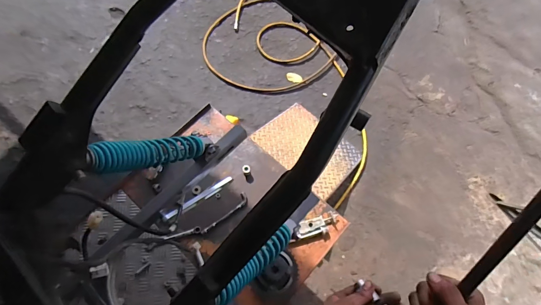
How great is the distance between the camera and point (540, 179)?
1474 mm

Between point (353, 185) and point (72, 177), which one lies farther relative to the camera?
point (353, 185)

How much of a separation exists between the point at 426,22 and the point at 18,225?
6.752 ft

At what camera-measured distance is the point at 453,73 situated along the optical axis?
1665 millimetres

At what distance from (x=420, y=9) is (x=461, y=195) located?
43.86 inches

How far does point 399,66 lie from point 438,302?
1.65m

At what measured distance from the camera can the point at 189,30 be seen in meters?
1.78

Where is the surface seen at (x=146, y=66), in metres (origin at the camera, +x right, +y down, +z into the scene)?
(-0.679, -0.471, 1.745)

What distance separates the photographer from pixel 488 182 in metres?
1.45

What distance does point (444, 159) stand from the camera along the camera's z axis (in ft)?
4.83

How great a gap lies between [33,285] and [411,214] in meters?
1.36

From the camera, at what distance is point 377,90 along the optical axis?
1696 millimetres

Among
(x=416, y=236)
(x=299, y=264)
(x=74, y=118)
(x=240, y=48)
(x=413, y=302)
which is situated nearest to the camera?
(x=74, y=118)

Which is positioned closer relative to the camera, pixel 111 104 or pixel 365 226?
pixel 365 226

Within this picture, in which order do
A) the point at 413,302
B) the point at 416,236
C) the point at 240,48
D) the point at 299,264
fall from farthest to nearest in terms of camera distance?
the point at 240,48 → the point at 416,236 → the point at 299,264 → the point at 413,302

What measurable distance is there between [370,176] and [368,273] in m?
0.41

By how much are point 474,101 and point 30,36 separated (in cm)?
229.0

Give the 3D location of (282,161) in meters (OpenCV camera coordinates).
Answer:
(0.050, 0.039, 1.329)

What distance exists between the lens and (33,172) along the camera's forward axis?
0.33 meters

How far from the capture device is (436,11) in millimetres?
1838

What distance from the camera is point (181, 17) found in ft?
5.93

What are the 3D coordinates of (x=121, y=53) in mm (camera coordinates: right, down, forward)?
(-147, -97, 315)

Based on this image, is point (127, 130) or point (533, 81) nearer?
point (127, 130)
